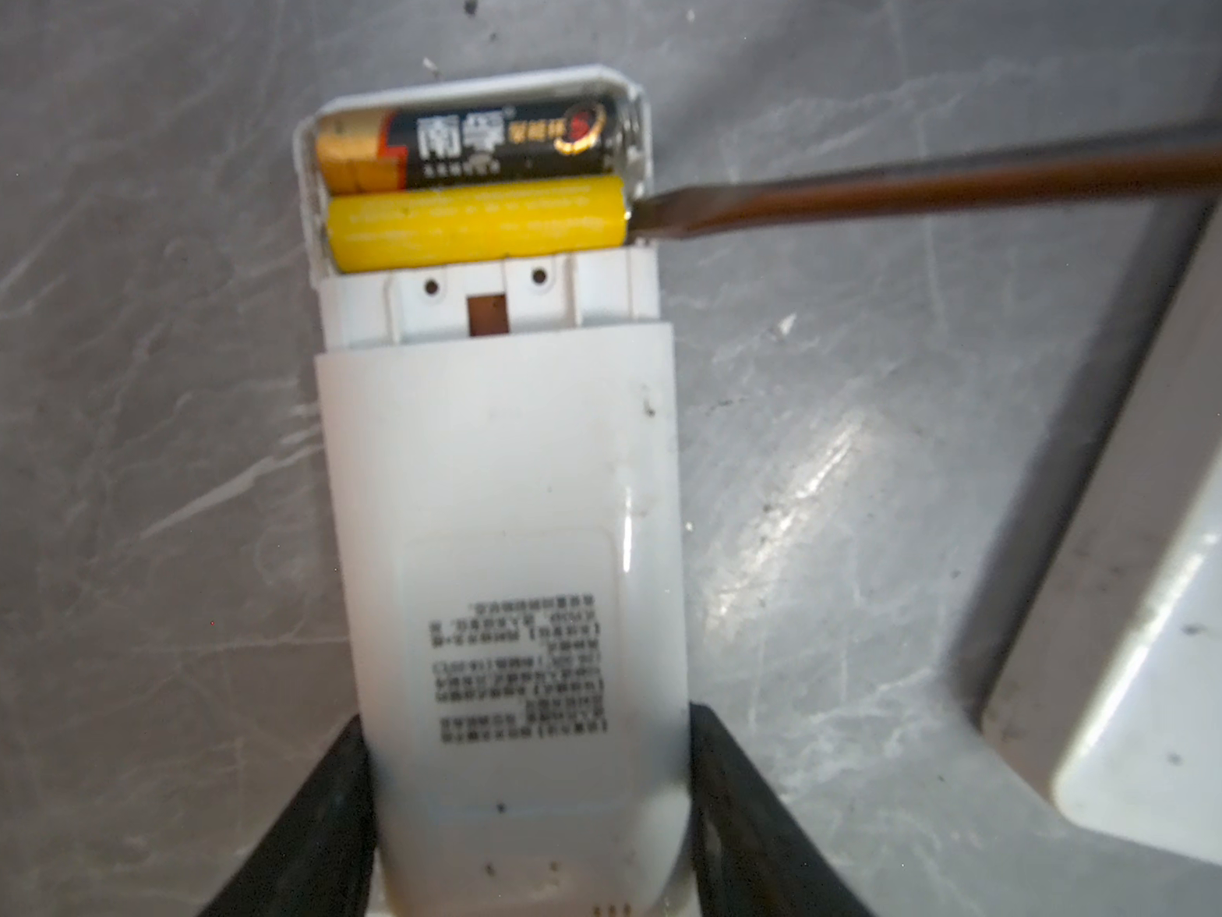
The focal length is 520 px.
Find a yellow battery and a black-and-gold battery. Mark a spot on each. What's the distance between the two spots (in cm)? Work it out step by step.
Yellow battery: pixel (477, 221), depth ≈ 7.4 cm
Black-and-gold battery: pixel (492, 139), depth ≈ 7.4 cm
Offset across the image ≈ 1.1 cm
Depth offset = 7.4 - 7.4 = 0.0 cm
Distance = √(offset across the image² + depth offset²) = √(1.1² + 0.0²) = 1.1 cm
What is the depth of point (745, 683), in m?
0.100
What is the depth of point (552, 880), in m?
0.082
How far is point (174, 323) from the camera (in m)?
0.095
